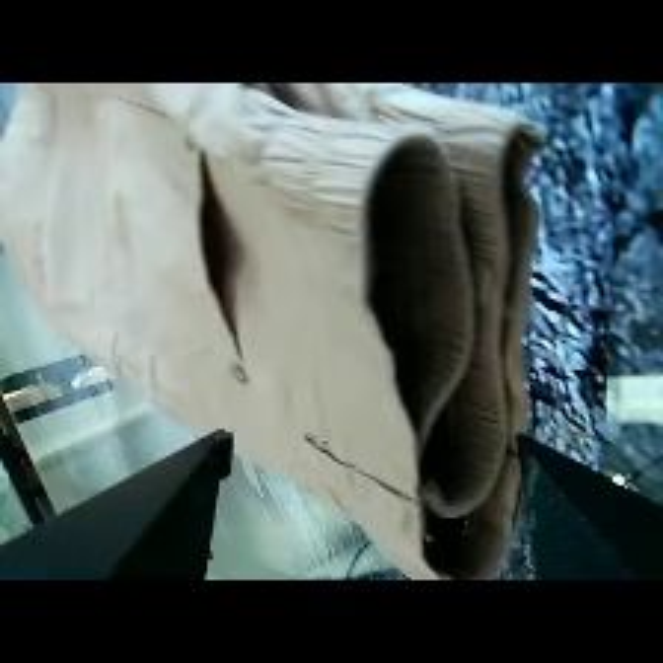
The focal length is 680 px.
Check whether pixel (176, 463) lies at a greater depth than pixel (658, 418). Write 1 for yes and 0 for no.
0

Distance of pixel (560, 460) from the lens?
146 mm.

What distance is pixel (540, 513) from the camera at?
147 mm.

Are the camera and pixel (167, 501) separated by more than 59 mm? Write 1 for yes and 0 for no.
1

Which one's further back, pixel (540, 495) or pixel (584, 519)?
Pixel (540, 495).

